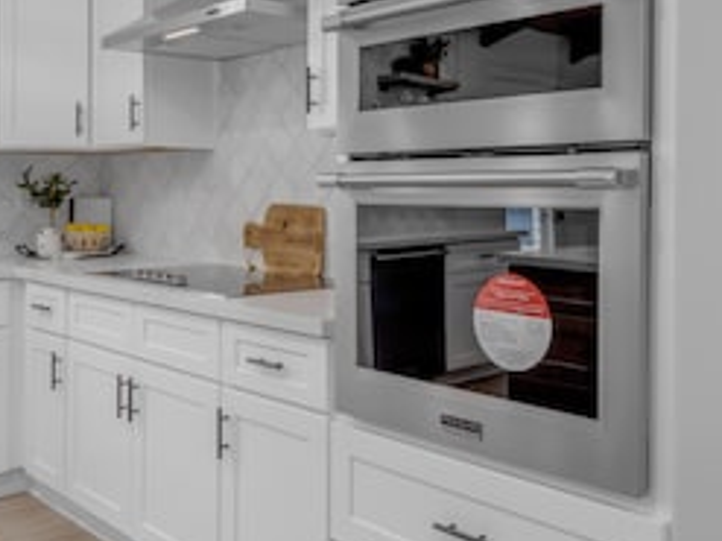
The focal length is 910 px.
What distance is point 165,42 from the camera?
3.27m

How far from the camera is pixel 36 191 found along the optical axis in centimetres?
415

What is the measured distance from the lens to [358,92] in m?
1.97

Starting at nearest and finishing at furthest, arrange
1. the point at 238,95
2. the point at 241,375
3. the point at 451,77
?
the point at 451,77, the point at 241,375, the point at 238,95

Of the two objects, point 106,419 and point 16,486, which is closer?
point 106,419

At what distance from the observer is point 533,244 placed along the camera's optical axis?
1.64 m

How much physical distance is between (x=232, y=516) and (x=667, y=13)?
1.72 meters

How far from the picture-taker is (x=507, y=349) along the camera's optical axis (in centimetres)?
169

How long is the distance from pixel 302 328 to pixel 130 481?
1079 millimetres

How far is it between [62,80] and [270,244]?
122cm

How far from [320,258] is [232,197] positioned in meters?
0.68

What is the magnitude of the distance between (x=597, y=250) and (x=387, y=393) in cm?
60

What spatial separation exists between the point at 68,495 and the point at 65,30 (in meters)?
1.84

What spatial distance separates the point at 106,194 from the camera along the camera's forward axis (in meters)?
4.39

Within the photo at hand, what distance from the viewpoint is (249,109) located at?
356 centimetres

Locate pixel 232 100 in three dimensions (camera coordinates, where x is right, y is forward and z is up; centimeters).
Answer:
(-52, 363, 69)

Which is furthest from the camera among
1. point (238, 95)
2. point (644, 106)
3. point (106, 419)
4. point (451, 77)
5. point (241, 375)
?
point (238, 95)

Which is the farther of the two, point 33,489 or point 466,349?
point 33,489

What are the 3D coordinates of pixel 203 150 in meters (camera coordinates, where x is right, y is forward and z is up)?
(-0.65, 3.76, 0.50)

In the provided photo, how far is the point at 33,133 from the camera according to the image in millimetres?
3794

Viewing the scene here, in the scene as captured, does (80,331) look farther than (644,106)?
Yes

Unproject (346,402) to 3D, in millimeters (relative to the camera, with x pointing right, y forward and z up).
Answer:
(-31, 2041, -285)

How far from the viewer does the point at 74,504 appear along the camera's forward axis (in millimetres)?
3340
